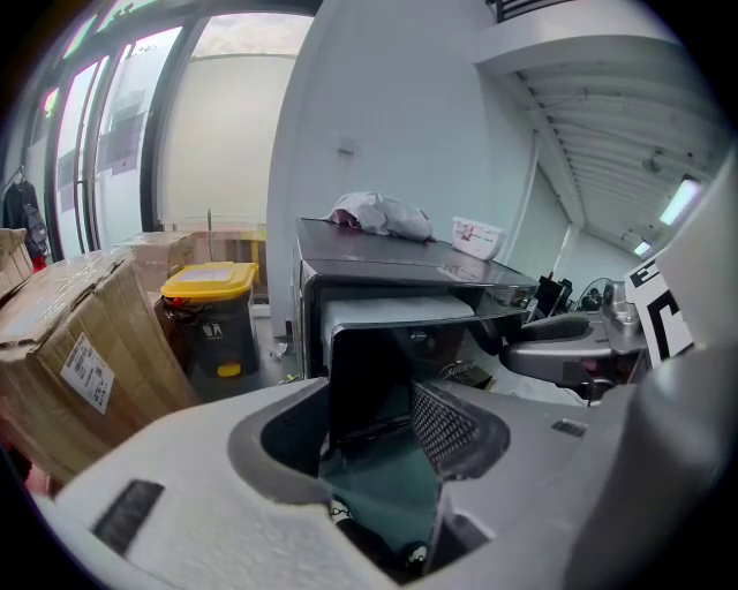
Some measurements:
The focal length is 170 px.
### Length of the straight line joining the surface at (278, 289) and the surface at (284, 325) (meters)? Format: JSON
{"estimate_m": 0.271}

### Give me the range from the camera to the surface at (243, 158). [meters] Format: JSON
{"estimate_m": 0.792}

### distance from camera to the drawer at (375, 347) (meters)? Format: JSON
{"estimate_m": 0.099}

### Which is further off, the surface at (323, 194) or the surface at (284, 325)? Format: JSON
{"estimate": "surface at (284, 325)"}

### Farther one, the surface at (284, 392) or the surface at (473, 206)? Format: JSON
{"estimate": "surface at (473, 206)"}

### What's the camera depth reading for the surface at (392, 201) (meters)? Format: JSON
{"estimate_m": 0.418}

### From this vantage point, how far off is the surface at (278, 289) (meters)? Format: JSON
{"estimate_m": 0.979}

